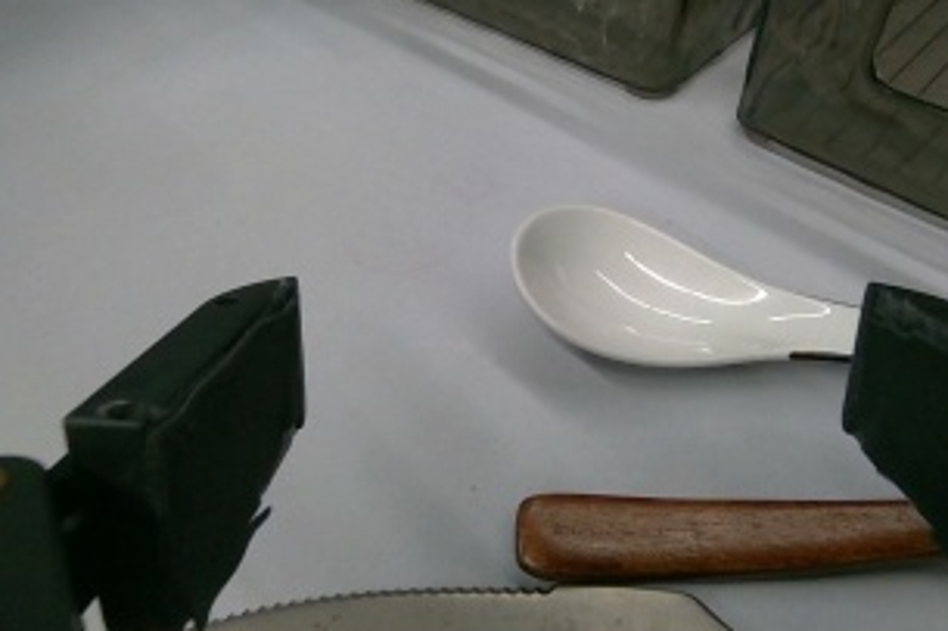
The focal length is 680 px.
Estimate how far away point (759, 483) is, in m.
0.14
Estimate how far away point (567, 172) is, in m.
0.21
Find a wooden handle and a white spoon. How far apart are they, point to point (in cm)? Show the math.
Wooden handle: at (592, 536), depth: about 13.0 cm
White spoon: at (629, 293), depth: about 16.6 cm
Offset across the image: about 4.7 cm
Depth offset = 16.6 - 13.0 = 3.6 cm
Distance = sqrt(offset across the image^2 + depth offset^2) = sqrt(4.7^2 + 3.6^2) = 5.9 cm
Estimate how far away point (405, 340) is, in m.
0.17
